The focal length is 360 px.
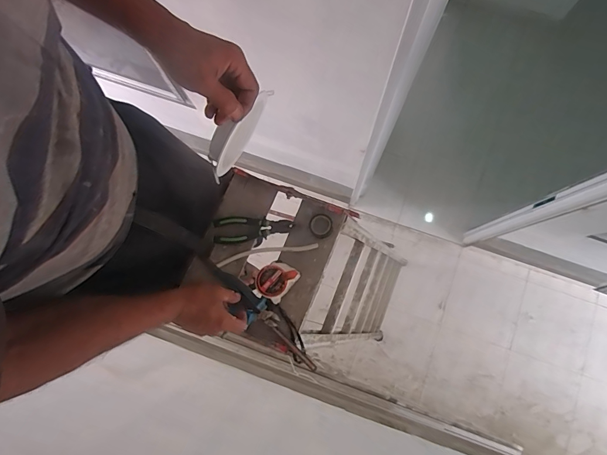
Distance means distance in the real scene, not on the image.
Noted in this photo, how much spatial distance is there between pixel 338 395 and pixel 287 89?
1.75m

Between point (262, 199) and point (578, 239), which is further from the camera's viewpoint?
point (578, 239)

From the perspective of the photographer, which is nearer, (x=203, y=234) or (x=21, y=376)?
(x=21, y=376)

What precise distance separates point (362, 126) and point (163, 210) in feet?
3.31

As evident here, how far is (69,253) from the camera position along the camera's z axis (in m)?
0.36

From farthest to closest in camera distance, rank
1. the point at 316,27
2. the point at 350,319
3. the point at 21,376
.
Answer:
the point at 350,319 → the point at 316,27 → the point at 21,376

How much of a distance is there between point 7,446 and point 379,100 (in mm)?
1347

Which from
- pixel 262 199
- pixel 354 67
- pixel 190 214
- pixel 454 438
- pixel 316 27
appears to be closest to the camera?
pixel 190 214

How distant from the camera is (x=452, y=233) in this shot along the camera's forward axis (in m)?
2.50

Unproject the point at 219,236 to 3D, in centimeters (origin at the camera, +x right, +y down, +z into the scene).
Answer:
(-16.2, 1.7, 71.1)

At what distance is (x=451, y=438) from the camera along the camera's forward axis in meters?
2.17

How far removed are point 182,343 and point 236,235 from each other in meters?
1.76

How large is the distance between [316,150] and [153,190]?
1.35 m

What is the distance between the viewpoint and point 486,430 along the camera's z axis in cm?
228.7

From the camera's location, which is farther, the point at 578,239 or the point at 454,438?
the point at 454,438

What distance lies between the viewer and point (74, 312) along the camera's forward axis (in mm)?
415

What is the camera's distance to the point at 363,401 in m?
2.34

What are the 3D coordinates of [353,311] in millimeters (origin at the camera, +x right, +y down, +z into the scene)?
(169, 284, 1221)

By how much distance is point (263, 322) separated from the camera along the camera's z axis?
671 millimetres

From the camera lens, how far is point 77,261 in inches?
15.08

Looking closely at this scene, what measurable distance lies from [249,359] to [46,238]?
2.17 m

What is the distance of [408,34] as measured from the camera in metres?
0.99

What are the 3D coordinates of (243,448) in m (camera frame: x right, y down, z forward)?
(-0.194, 0.718, 1.195)
